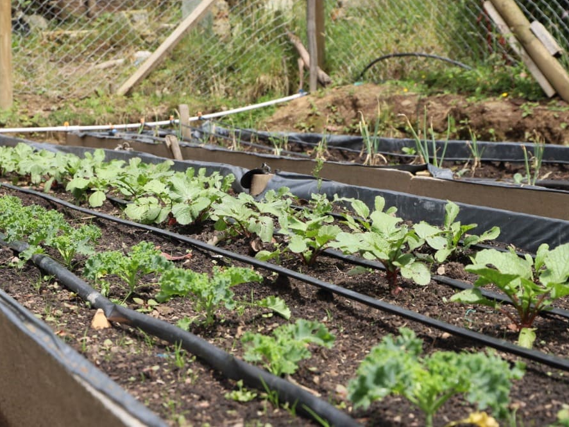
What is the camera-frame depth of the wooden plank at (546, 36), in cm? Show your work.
Opposite edges: (532, 21), (560, 55)
True size across the view: about 34.0 cm
Size in the image = sqrt((560 - 532)^2 + (55 - 21)^2) = 44 px
Focal length: about 700 px
Depth = focal length * true size / size in the image = 700 * 34.0 / 44 = 540.9 cm
